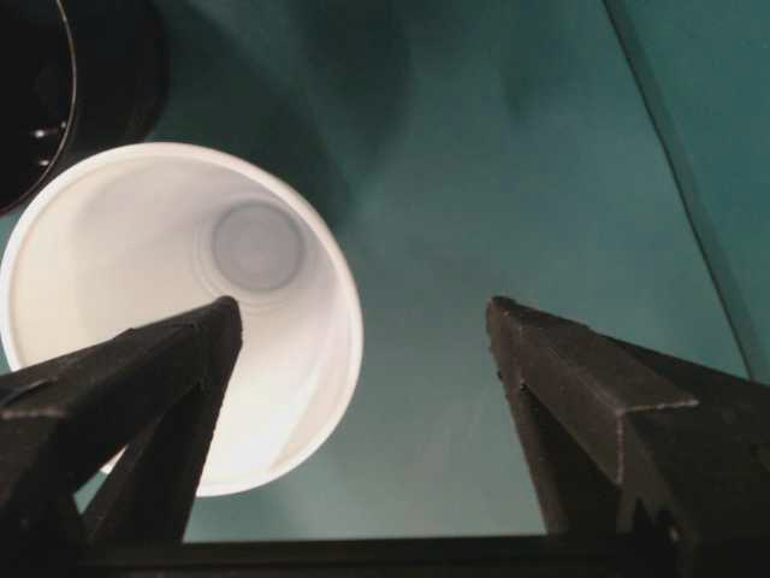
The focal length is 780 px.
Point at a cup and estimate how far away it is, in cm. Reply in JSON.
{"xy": [146, 231], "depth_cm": 21.0}
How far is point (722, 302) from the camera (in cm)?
23.9
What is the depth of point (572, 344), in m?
0.12
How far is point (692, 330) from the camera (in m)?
0.24
